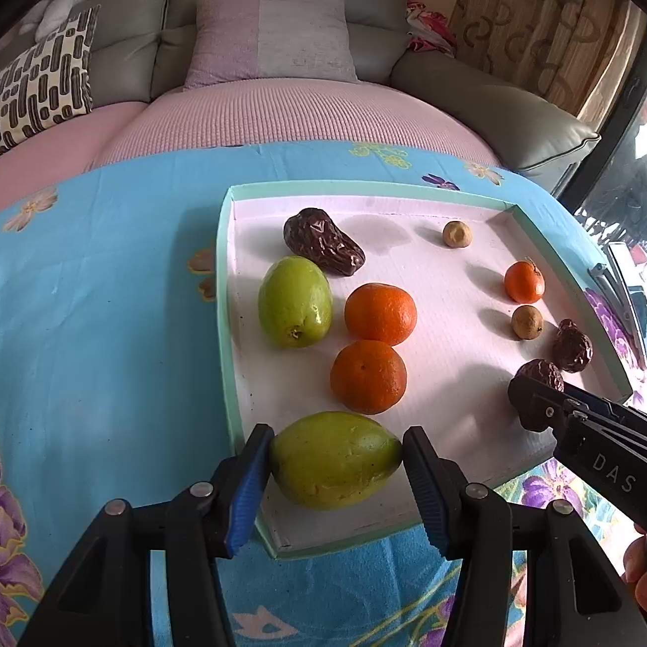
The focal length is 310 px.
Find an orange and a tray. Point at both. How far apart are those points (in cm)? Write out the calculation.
Orange: at (378, 311), depth ≈ 15.1 cm
Tray: at (461, 356), depth ≈ 18.5 cm
Difference across the image ≈ 6.3 cm
Depth difference = 18.5 - 15.1 = 3.4 cm
Distance = sqrt(difference across the image^2 + depth difference^2) = sqrt(6.3^2 + 3.4^2) = 7.2 cm
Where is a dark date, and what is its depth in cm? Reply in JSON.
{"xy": [311, 234], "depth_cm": 17.7}
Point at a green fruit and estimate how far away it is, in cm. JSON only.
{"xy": [331, 459], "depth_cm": 9.8}
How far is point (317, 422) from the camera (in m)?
0.11
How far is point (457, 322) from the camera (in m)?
0.20
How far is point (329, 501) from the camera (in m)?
0.10
